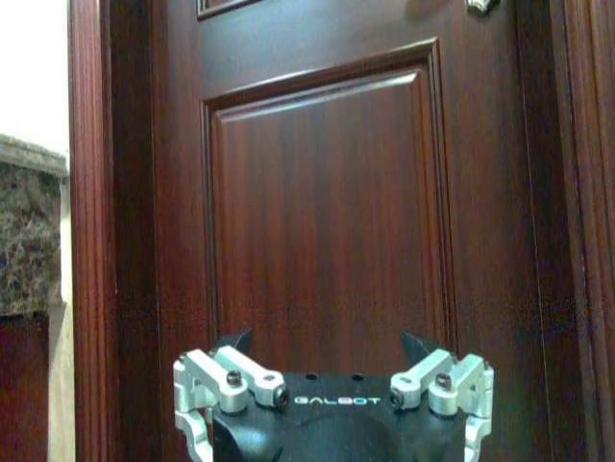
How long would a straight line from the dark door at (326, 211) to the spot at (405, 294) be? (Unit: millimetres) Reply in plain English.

A straight line from the dark door at (326, 211) to the spot at (405, 294) would be 172 millimeters long.

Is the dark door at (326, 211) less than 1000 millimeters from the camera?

yes

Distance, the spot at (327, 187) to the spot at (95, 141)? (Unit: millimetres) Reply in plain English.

The segment joining the spot at (327, 187) and the spot at (95, 141) has a length of 416 millimeters.

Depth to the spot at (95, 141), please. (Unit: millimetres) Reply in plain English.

The camera is separated from the spot at (95, 141) by 550 millimeters.

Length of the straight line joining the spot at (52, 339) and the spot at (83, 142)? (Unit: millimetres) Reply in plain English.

The segment joining the spot at (52, 339) and the spot at (83, 142) has a length of 277 millimeters.

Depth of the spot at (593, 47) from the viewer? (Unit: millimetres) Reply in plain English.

Measured from the camera, the spot at (593, 47) is 360 millimeters away.

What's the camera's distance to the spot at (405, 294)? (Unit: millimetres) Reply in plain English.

The spot at (405, 294) appears at a camera distance of 518 millimeters.

